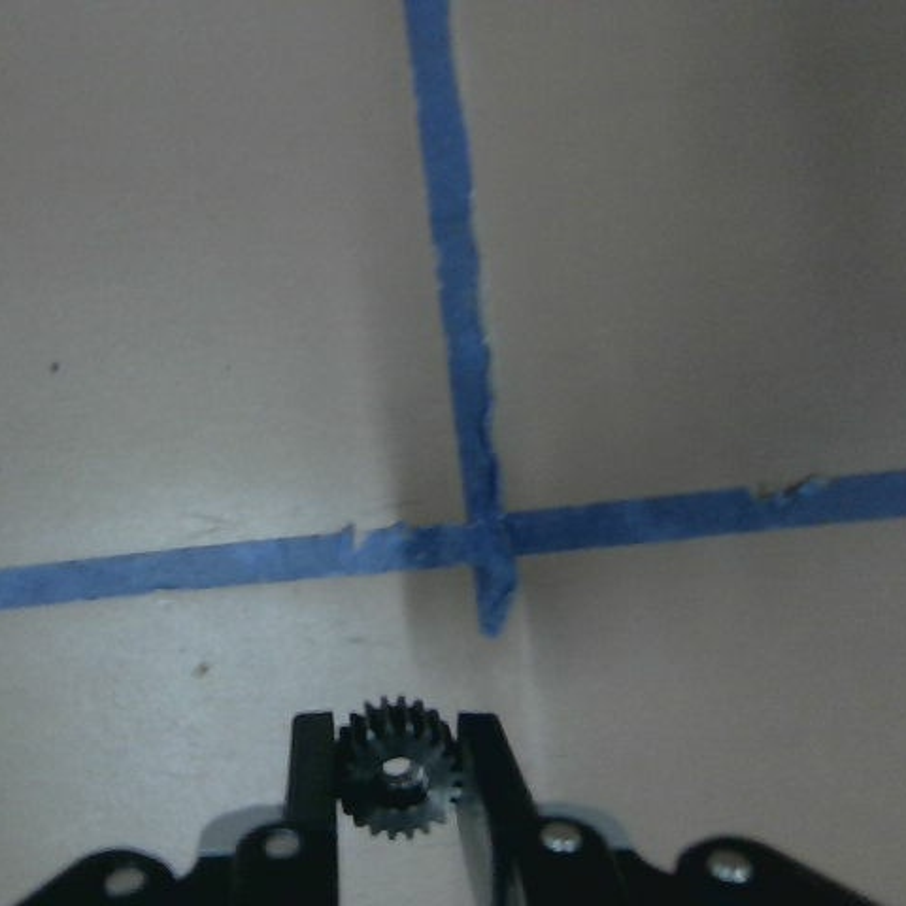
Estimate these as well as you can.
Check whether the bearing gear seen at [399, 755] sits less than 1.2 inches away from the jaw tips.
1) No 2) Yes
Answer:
2
